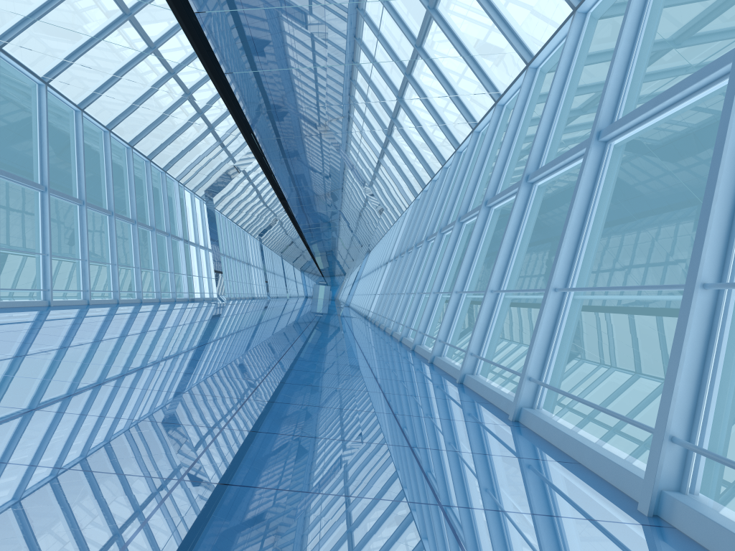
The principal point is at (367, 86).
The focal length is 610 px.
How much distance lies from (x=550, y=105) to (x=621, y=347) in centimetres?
2600

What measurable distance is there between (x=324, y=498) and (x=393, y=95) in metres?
8.30

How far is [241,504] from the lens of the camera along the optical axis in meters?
2.15

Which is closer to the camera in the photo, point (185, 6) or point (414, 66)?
point (185, 6)

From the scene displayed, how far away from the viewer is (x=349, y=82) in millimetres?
9605

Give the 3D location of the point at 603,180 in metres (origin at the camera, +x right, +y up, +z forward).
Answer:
(23.27, -9.30, 59.97)

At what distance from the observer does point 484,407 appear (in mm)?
4882

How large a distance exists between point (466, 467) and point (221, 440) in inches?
47.6

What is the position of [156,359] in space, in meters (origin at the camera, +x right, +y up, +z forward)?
(-1.98, -2.56, 5.68)

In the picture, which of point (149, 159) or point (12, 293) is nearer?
point (149, 159)

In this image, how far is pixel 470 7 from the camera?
740 centimetres

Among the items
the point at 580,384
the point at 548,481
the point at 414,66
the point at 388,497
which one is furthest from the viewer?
the point at 580,384

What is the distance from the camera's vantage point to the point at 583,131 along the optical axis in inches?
1309

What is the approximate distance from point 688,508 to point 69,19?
328 inches

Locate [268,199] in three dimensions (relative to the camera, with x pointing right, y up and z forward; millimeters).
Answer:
(-3448, -3971, 21233)

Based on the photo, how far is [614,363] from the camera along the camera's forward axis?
2771cm

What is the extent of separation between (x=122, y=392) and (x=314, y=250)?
40.5m

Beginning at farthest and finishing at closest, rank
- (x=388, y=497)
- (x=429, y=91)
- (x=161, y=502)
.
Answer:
(x=429, y=91) → (x=388, y=497) → (x=161, y=502)

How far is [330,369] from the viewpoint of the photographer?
20.6 feet

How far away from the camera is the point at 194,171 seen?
20033 millimetres

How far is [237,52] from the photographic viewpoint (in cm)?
799

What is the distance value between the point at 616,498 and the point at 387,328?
43.6ft
